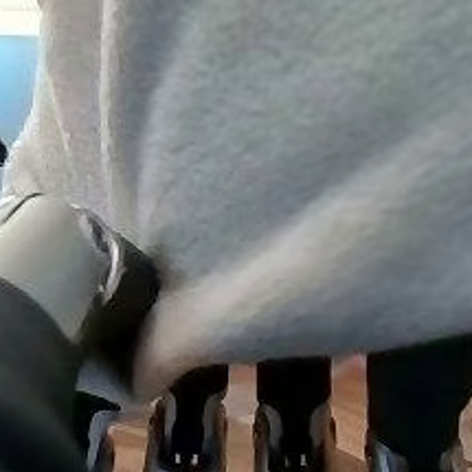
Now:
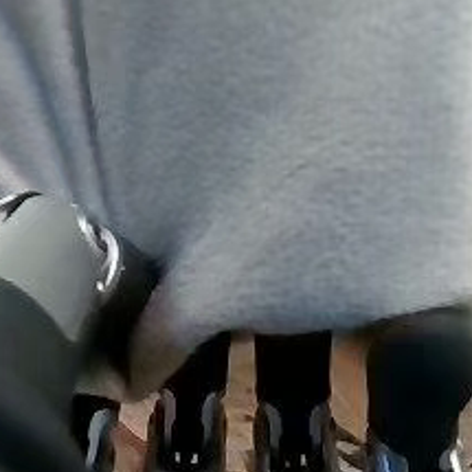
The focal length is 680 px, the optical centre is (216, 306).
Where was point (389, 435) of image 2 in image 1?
on the gripper
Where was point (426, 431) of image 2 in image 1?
on the gripper
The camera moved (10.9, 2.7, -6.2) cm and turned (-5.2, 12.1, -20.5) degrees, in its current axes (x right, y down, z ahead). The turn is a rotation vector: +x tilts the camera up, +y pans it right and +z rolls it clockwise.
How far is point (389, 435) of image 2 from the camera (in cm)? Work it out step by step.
Match in image 1: it moves with the camera, so can't triangulate
Depth by eye ~ 10.9 cm
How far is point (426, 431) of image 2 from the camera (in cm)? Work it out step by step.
Match in image 1: it moves with the camera, so can't triangulate
Depth by eye ~ 10.7 cm
